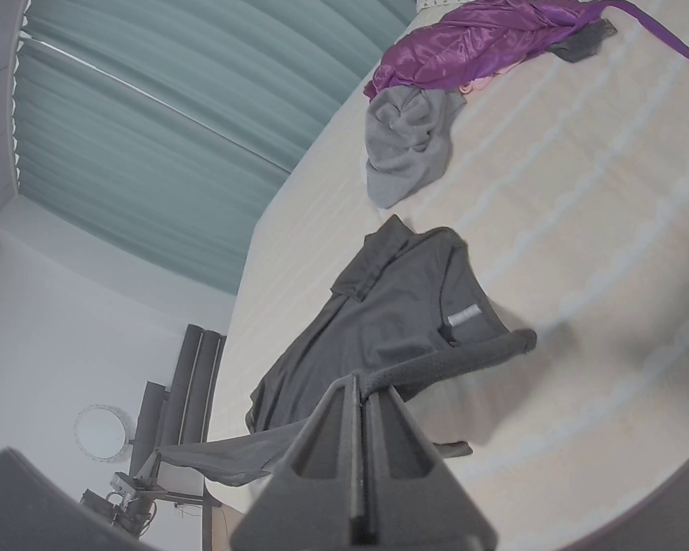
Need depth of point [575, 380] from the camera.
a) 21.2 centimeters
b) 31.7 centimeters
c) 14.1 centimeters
c)
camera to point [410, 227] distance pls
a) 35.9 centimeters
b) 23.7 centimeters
a)
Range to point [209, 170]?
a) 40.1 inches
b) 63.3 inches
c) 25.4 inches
b)
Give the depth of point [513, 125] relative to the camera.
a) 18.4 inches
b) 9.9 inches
b)
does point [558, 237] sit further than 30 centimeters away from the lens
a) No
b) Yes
a)
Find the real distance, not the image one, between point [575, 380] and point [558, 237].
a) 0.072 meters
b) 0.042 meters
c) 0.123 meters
c)
